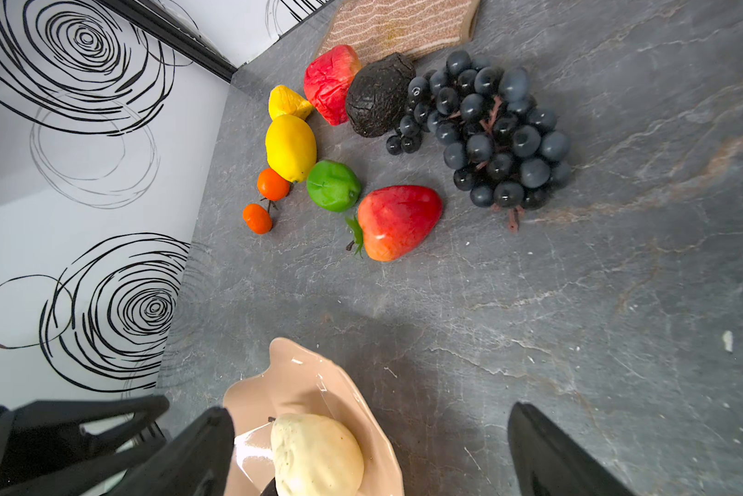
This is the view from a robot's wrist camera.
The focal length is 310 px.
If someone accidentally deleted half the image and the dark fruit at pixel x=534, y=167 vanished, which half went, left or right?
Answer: right
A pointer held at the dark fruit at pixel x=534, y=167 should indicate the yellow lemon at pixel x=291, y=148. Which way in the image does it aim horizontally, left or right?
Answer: left
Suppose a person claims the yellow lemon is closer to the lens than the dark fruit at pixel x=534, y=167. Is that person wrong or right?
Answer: wrong
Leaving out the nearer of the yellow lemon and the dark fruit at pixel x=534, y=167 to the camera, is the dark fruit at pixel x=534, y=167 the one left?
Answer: no
